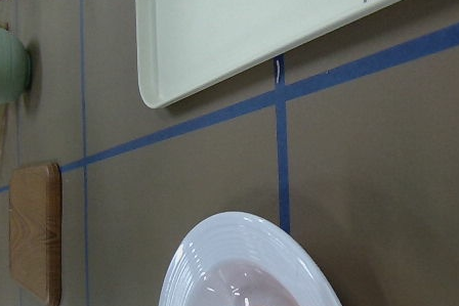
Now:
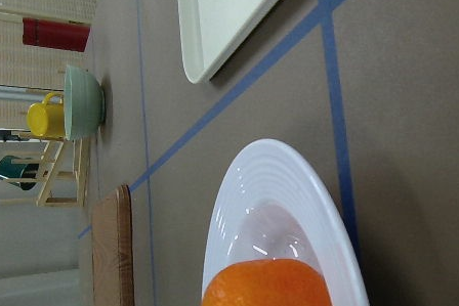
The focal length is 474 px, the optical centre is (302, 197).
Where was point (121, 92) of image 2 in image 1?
[54, 68]
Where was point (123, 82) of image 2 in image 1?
[57, 59]
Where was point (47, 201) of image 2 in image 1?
out of view
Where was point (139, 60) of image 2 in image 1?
[80, 47]
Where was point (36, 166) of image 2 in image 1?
out of view
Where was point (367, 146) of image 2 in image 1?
[305, 217]
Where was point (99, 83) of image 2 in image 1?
[25, 46]
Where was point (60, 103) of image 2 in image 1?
out of view
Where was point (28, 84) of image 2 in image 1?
out of view
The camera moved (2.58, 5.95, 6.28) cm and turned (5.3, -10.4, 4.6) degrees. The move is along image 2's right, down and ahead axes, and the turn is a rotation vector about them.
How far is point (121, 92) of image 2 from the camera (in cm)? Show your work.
Match in image 1: (54, 68)
Lens distortion: small
Corrected for the turn = (54, 68) rotated by (-5.3, 10.4, -4.6) degrees = (152, 137)
Parallax in y = 137 - 92 = 45 px
Pixels from centre = 137 - 197 = -60 px
Depth = (focal length × move down - pixels from centre × move ahead) / parallax = (474 × 5.95 - (-60) × 6.28) / 45 = (2820.3 - (-376.8)) / 45 = 3197.1 / 45 = 71.0 cm
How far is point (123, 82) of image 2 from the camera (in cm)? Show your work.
Match in image 1: (57, 59)
Lens distortion: small
Corrected for the turn = (57, 59) rotated by (-5.3, 10.4, -4.6) degrees = (154, 128)
Parallax in y = 128 - 82 = 46 px
Pixels from centre = 128 - 197 = -69 px
Depth = (focal length × move down - pixels from centre × move ahead) / parallax = (474 × 5.95 - (-69) × 6.28) / 46 = (2820.3 - (-433.32)) / 46 = 3253.62 / 46 = 70.7 cm
